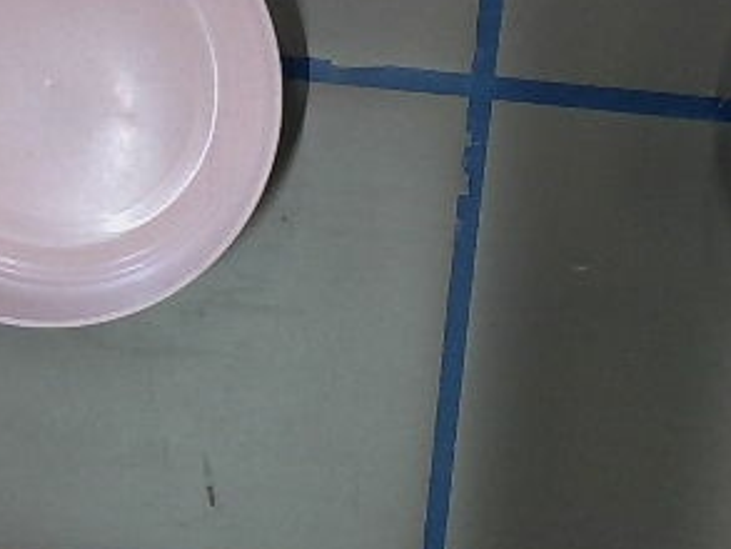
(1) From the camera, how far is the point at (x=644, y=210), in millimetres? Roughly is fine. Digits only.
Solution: 491
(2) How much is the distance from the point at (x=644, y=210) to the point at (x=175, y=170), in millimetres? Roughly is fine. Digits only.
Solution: 202
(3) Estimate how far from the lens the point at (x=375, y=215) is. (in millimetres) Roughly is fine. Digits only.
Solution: 501
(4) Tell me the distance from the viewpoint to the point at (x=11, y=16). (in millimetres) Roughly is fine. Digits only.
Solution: 492
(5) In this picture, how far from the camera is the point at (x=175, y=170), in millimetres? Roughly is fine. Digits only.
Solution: 500
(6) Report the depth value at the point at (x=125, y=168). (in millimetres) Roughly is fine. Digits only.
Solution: 502
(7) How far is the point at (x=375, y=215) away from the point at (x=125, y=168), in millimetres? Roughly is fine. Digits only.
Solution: 108
